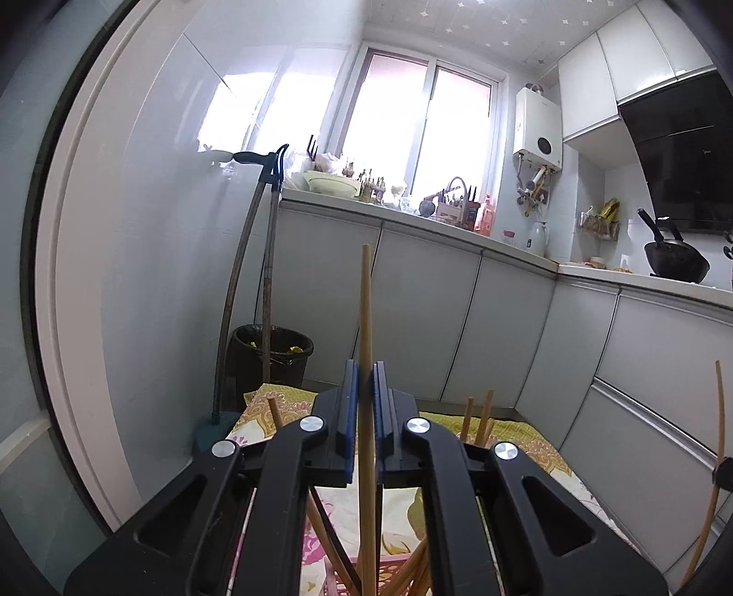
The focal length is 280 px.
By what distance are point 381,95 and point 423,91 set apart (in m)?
0.301

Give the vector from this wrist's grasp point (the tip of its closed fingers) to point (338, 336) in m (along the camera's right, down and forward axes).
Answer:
(-0.107, 0.099, 0.921)

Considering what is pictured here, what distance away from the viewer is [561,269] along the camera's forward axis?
1.008m

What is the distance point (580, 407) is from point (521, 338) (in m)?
0.421

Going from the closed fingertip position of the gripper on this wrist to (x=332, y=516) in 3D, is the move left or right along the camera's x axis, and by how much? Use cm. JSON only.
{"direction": "left", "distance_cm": 3.9}

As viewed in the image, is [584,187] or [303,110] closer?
[303,110]

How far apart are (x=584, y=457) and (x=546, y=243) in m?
1.267

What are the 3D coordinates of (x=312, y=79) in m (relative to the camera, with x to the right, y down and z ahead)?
(-0.234, -0.951, 0.925)

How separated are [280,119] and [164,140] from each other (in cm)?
57.6

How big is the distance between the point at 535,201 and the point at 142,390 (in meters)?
2.047

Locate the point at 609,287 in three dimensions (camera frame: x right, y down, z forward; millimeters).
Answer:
(861, -47, 731)

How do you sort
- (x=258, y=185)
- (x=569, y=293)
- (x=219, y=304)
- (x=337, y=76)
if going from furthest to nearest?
(x=337, y=76) > (x=569, y=293) > (x=219, y=304) > (x=258, y=185)

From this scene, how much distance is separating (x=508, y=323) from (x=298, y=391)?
919 mm

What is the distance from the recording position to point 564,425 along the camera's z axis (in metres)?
0.801

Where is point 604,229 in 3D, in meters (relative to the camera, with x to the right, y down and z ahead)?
(1.369, -0.411, 1.157)

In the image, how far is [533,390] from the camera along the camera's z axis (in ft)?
3.470

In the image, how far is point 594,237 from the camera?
1263mm

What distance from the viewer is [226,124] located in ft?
1.523

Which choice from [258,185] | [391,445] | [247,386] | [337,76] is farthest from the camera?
[337,76]

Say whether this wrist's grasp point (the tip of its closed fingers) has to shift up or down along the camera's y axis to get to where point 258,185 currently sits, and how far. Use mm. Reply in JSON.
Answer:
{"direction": "up", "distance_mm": 280}

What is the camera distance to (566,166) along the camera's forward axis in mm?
1322

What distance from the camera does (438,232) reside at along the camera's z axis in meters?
0.993

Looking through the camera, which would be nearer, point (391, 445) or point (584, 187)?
point (391, 445)

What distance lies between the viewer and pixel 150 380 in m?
0.404

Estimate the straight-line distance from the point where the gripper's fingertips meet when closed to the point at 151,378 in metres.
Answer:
0.509

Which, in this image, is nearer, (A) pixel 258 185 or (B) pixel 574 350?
(A) pixel 258 185

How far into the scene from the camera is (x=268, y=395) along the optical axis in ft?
1.542
